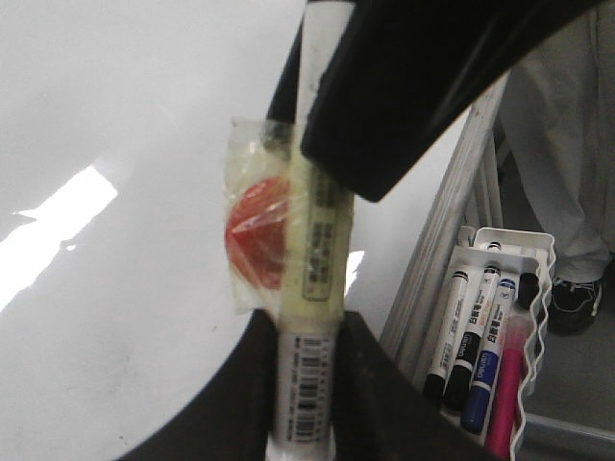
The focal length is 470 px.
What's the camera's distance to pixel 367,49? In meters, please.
0.09
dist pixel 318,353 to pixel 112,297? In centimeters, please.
13
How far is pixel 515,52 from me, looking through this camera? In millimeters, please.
90
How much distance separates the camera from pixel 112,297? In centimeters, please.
20
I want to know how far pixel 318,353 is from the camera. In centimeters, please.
10
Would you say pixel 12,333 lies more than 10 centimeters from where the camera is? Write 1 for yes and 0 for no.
1
